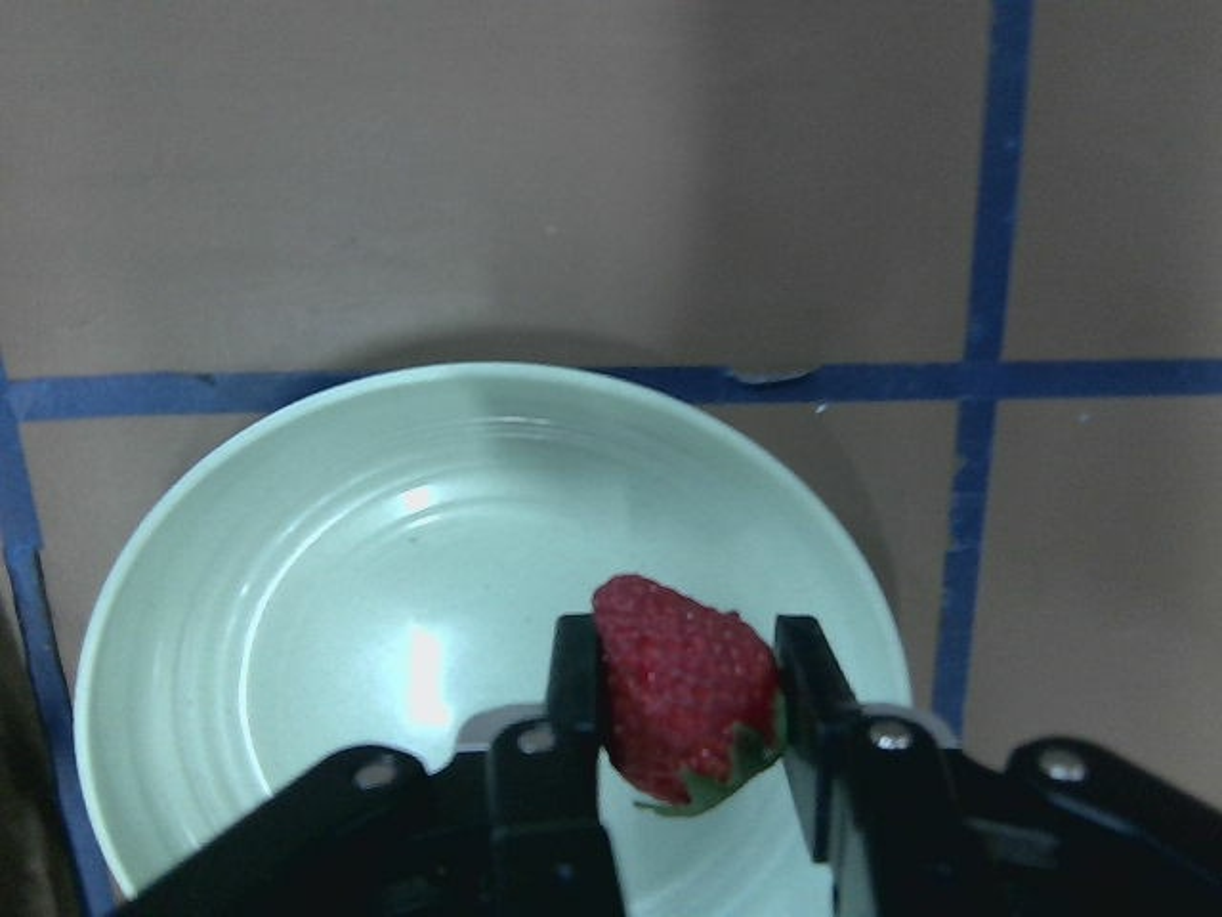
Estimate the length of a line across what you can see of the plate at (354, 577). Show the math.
Real size ≈ 16.9 cm
Opposite edges: (79, 677), (813, 496)
Size in the image = √((813 − 79)² + (677 − 496)²) = 756 px
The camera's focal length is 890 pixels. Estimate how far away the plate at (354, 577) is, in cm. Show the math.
Depth = focal length × real size / size in the image = 890 × 16.9 / 756 = 19.9 cm
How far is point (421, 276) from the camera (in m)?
0.206
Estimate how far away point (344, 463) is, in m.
0.204
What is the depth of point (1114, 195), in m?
0.213
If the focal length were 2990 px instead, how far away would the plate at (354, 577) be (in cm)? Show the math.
Depth = focal length × real size / size in the image = 2990 × 16.9 / 756 = 66.8 cm
